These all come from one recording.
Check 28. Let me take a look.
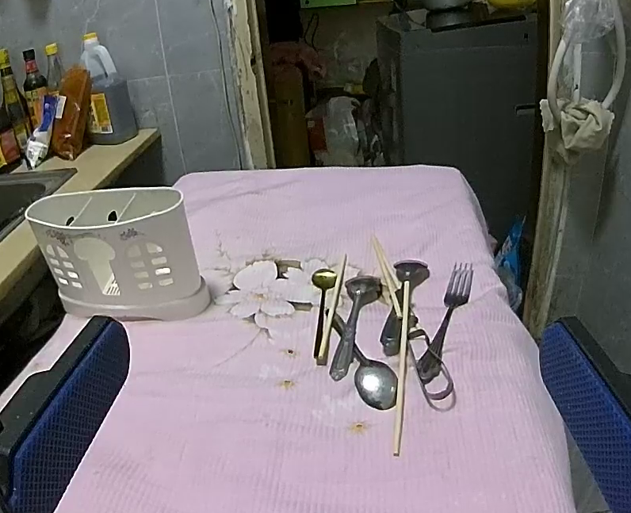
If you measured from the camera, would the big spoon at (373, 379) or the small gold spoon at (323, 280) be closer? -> The big spoon, it seems.
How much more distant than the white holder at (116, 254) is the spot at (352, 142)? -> Just about 152.3 cm.
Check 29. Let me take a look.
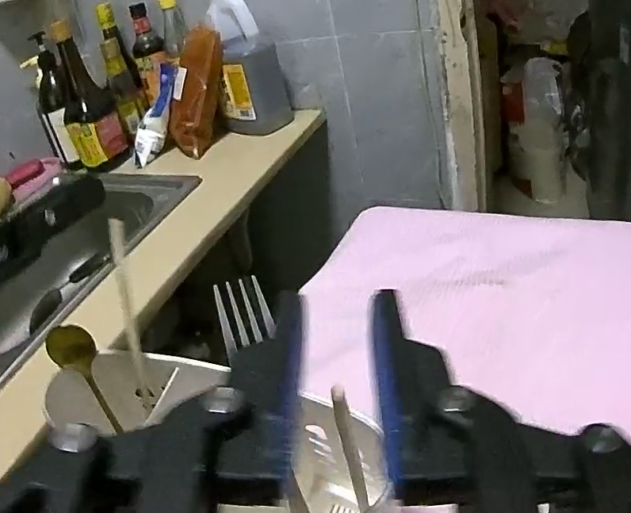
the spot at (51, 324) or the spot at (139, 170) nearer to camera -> The spot at (51, 324), I think.
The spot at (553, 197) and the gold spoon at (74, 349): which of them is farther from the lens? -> Probably the spot at (553, 197).
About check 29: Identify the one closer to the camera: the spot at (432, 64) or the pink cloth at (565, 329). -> The pink cloth at (565, 329) is the nearer one.
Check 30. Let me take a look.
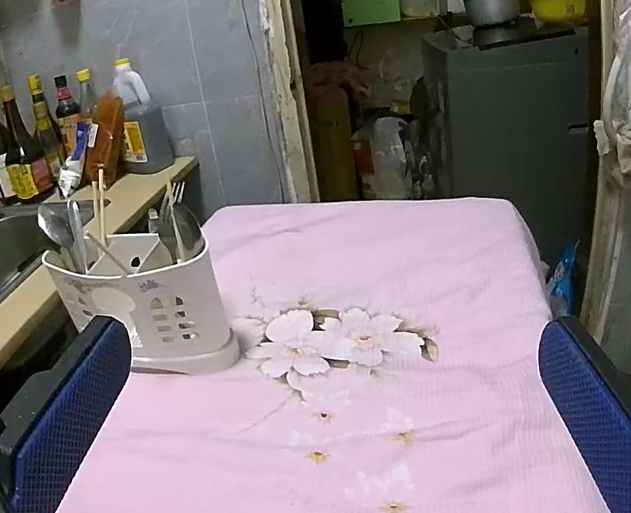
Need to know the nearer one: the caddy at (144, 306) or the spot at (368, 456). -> The spot at (368, 456), I think.
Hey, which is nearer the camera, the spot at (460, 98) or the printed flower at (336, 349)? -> I'd say the printed flower at (336, 349).
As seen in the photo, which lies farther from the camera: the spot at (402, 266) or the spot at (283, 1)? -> The spot at (283, 1) is further away.
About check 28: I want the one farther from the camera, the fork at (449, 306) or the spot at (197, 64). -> The spot at (197, 64) is deeper.
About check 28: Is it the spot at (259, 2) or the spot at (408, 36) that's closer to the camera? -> The spot at (259, 2) sits closer.
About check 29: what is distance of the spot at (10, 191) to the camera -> It's 75.9 cm away.
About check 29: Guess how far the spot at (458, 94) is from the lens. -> It's about 69.8 cm away.
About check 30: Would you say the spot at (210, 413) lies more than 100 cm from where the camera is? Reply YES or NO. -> NO
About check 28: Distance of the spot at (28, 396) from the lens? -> It's about 7.8 cm away.
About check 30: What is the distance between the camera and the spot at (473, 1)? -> Roughly 138.7 cm.
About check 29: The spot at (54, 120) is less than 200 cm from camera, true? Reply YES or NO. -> YES
